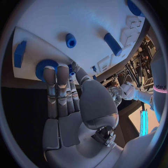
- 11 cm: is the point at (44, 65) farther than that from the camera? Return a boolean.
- false
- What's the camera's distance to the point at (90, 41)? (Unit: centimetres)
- 7.4 cm
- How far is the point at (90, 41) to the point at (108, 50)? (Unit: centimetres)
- 8.2 cm
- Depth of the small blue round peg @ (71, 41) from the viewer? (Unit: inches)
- 2.0 in
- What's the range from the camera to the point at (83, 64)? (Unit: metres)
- 0.142 m
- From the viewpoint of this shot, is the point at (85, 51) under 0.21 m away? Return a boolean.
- true
